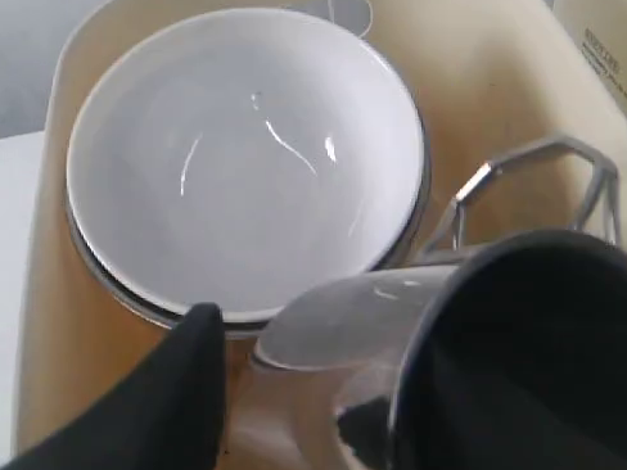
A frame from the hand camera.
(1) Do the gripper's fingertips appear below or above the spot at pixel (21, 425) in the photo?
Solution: above
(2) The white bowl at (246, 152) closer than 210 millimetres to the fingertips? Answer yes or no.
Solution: yes
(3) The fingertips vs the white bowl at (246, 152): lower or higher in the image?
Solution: lower
